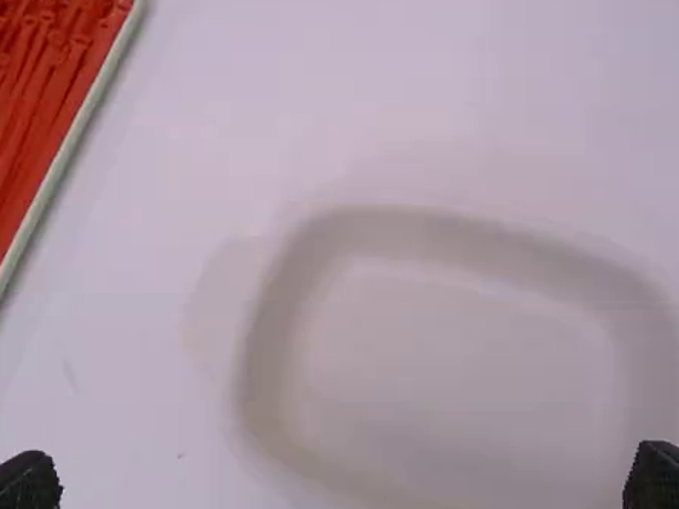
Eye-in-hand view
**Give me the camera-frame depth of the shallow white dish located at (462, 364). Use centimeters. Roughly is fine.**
Estimated at 28 centimeters.

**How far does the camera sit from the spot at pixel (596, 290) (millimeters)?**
About 276 millimeters.

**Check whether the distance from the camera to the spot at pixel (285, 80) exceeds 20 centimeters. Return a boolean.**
true

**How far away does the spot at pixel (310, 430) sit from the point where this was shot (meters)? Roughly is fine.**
Looks like 0.28 meters.

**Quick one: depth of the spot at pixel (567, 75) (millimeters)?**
I'd estimate 348 millimeters.

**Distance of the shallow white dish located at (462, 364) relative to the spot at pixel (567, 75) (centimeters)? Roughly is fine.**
About 18 centimeters apart.

